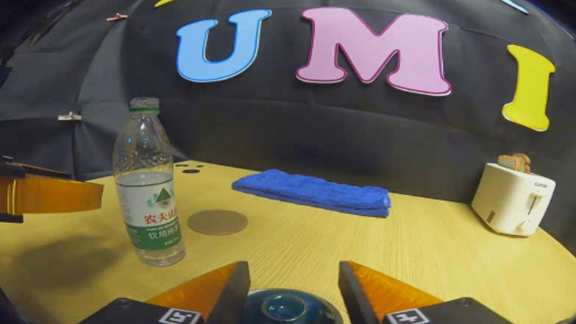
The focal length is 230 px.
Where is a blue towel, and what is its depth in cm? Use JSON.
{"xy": [273, 184], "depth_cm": 53.7}
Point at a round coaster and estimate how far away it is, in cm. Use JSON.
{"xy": [214, 221], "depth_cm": 38.1}
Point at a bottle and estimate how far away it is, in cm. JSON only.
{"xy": [142, 157], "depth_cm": 18.9}
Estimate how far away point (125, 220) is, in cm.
20.9
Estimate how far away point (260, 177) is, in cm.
57.6
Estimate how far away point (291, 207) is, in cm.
47.0
